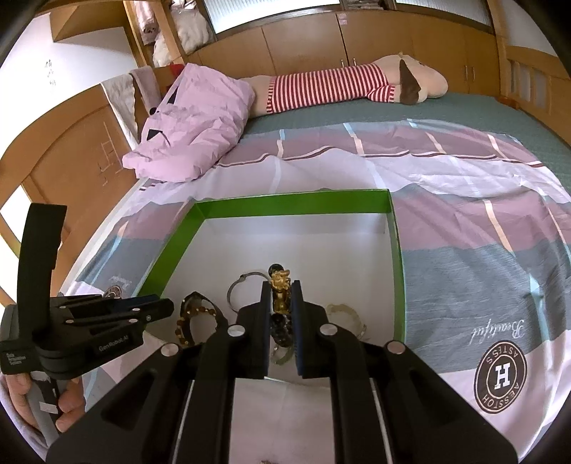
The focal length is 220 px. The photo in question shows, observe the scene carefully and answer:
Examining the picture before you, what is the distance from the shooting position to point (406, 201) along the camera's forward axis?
0.291 meters

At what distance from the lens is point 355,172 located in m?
0.377

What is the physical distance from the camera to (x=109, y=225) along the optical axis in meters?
0.546

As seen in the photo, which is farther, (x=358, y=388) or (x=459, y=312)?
(x=459, y=312)

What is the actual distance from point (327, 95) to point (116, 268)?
0.930 m

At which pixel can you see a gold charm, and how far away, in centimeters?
[280, 290], 11.9 centimeters

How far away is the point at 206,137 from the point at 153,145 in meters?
0.181

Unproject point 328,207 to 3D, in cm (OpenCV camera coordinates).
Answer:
(5.7, -3.0, 26.4)

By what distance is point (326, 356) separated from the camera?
0.069 meters

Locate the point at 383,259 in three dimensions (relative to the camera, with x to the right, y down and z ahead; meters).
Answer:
(0.122, 0.032, 0.244)

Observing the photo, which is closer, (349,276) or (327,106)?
(349,276)

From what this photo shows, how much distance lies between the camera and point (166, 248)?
0.862 ft

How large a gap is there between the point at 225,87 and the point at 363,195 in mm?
708

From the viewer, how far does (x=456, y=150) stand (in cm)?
36.1

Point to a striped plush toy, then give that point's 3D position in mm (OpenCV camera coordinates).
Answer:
[332,87], at (206, -593, 746)

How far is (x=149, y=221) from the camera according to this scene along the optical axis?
1.574ft

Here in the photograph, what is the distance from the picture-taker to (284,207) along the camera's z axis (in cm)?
28.0

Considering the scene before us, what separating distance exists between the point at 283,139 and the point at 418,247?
0.465m

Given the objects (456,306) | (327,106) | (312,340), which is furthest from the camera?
(327,106)
